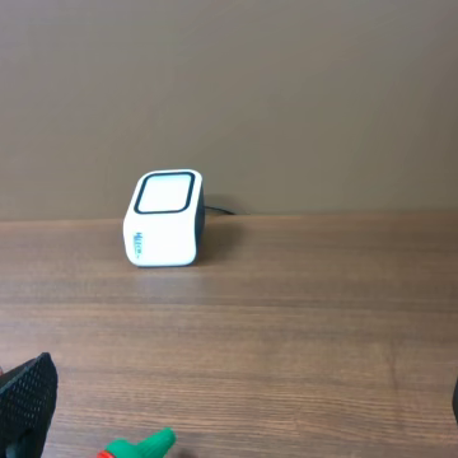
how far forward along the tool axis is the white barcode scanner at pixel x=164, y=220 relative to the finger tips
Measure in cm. 38.2 centimeters.
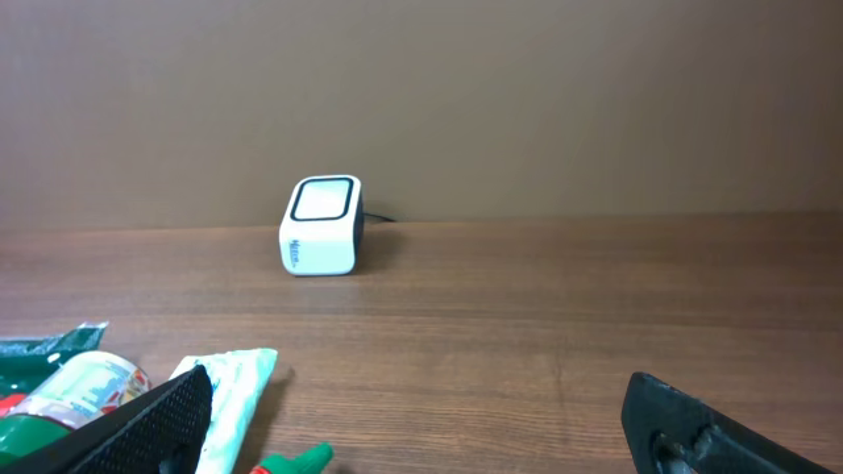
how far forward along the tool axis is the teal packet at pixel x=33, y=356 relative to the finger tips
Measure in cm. 22.1 centimeters.
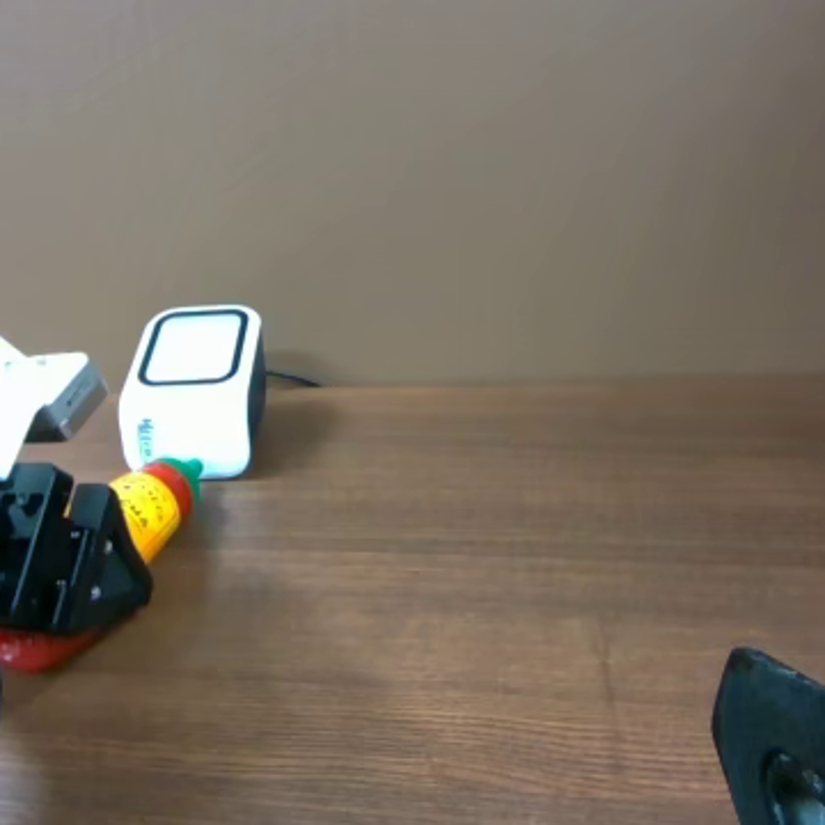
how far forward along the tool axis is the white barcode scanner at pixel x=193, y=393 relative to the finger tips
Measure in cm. 38.6 centimeters.
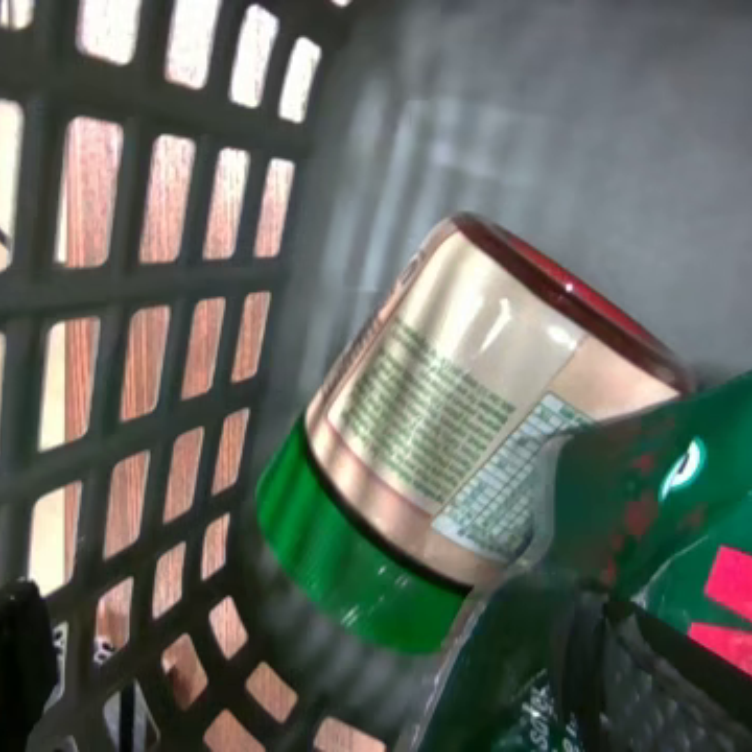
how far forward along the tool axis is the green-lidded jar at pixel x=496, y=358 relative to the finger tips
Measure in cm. 4.5 centimeters.
